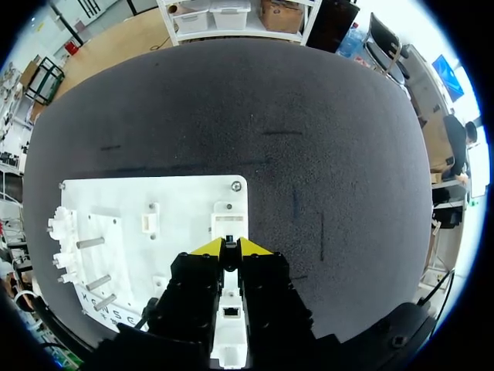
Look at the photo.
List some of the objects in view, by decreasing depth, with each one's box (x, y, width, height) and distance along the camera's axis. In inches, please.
- metal peg: [231, 181, 11, 11]; 5.9 in
- white plastic board: [50, 175, 199, 156]; 5.6 in

